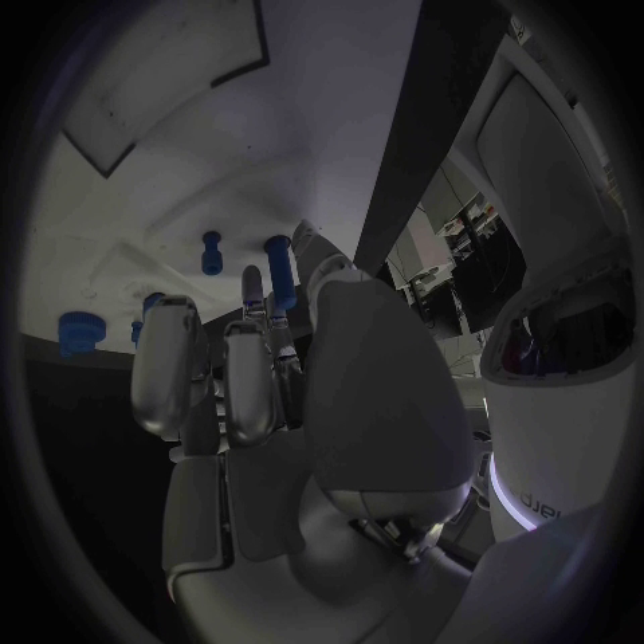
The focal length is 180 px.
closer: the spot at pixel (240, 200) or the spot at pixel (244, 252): the spot at pixel (240, 200)
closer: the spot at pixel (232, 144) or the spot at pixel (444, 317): the spot at pixel (232, 144)
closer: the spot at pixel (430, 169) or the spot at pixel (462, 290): the spot at pixel (430, 169)
